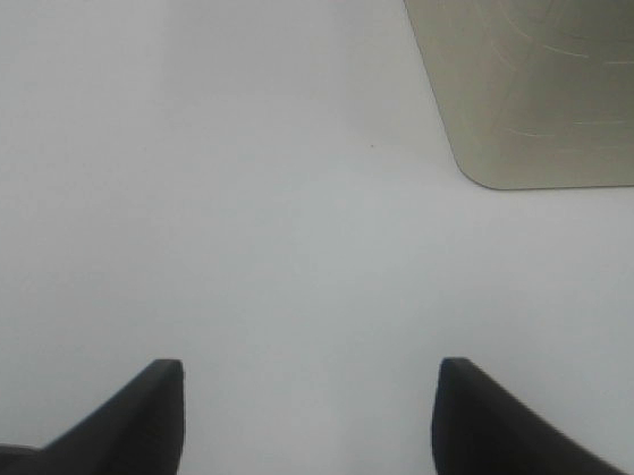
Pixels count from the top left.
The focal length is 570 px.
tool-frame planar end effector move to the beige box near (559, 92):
Right 156 millimeters, up 39 millimeters.
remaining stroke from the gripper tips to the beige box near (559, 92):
252 millimeters.
